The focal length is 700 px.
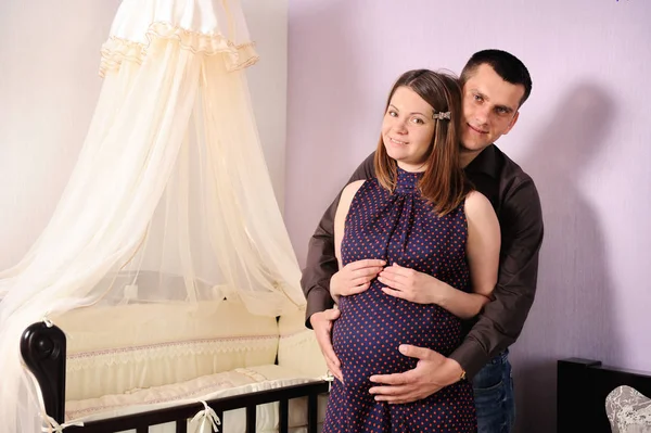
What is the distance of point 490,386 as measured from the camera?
185cm

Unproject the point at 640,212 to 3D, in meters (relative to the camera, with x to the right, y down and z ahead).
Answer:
(0.90, -0.01, 2.00)

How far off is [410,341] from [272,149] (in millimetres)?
2111

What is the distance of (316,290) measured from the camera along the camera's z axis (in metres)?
1.86

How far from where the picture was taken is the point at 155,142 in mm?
2283

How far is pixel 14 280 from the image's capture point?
2.30 meters

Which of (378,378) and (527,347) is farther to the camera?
(527,347)

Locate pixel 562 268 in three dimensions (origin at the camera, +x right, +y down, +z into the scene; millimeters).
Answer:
(740, 163, 2193)

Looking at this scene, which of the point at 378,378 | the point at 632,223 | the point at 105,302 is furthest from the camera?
the point at 105,302

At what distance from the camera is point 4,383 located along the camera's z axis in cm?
180

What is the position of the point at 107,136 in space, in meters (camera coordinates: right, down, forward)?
(-0.71, -0.26, 2.30)

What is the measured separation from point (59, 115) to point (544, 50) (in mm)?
1922

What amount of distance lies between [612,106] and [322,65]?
1.56 meters

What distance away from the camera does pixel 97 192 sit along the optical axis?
221cm

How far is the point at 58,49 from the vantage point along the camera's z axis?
2.90 m

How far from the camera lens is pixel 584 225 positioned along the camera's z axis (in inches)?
84.4

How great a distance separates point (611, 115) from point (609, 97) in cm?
6

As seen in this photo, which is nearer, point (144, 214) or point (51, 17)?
point (144, 214)

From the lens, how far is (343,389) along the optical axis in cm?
159

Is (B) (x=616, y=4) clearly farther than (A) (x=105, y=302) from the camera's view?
No

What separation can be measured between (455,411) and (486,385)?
13.2 inches

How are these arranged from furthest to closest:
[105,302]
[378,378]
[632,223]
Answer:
[105,302] > [632,223] > [378,378]

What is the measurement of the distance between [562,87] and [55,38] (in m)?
2.01
